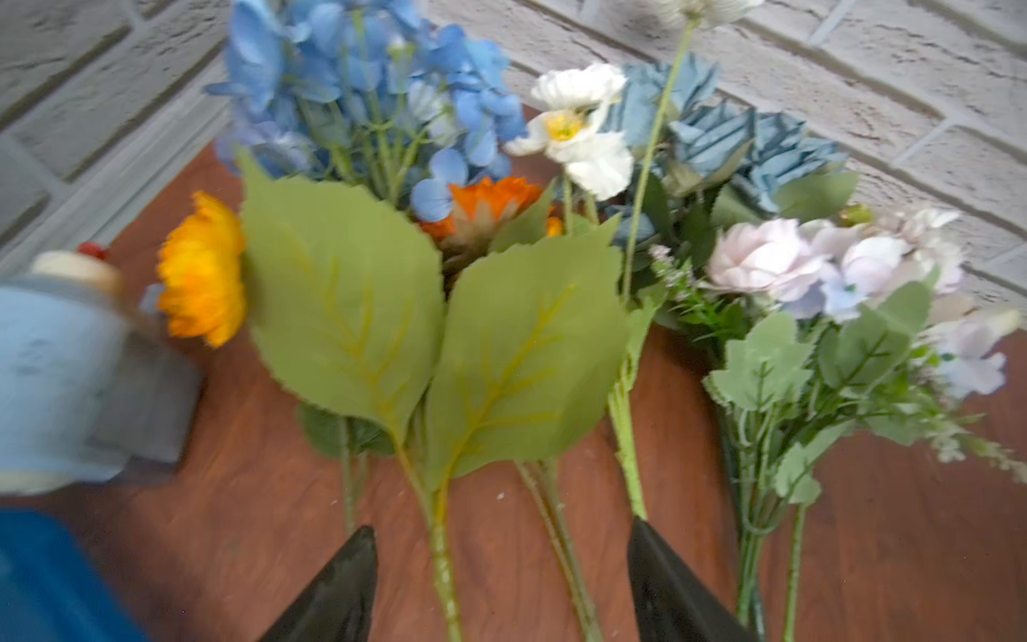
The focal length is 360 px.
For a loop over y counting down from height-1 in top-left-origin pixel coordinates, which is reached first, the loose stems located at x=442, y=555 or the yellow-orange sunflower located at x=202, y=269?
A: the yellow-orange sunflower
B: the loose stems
B
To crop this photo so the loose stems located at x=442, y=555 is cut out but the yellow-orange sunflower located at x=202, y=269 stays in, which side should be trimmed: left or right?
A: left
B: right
B
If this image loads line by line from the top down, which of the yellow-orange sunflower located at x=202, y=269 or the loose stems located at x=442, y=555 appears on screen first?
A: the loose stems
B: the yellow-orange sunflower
B
